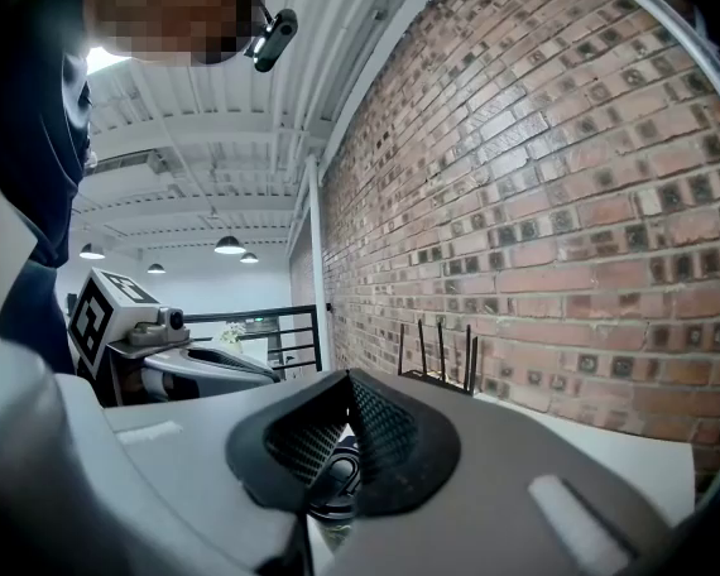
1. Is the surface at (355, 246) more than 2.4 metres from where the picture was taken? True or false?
False
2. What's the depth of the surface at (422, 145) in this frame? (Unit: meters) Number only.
0.605
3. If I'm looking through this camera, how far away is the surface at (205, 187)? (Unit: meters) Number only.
2.187
